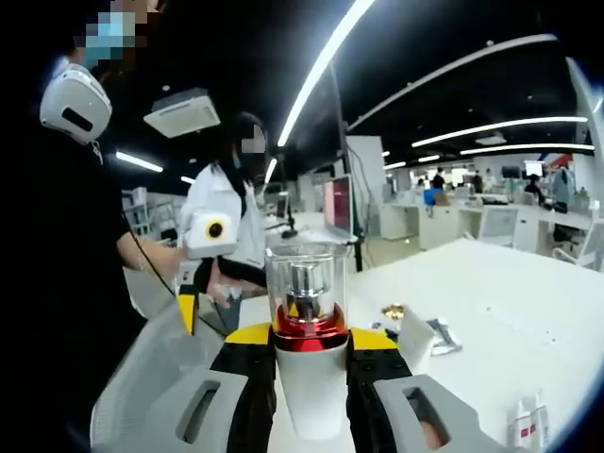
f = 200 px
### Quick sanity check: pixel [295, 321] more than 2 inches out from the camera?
Yes

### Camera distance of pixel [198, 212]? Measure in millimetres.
245

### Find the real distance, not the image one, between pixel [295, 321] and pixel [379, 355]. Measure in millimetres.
42

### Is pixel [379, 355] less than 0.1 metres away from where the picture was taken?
Yes

